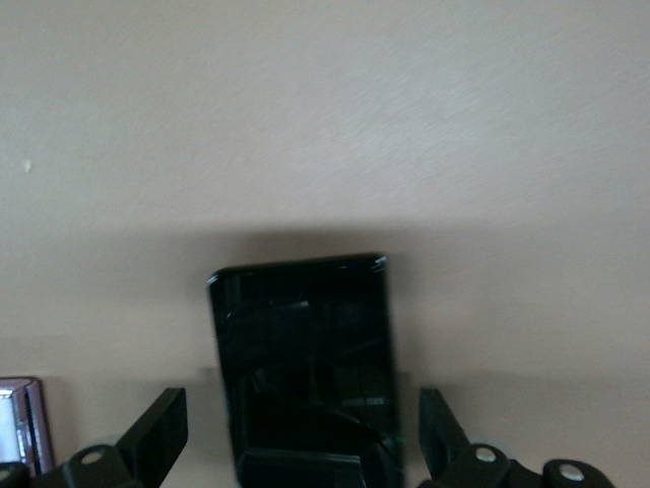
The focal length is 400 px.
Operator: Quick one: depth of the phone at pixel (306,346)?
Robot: 155 mm.
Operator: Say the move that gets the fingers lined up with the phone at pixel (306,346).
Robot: 2 mm right; 25 mm up.
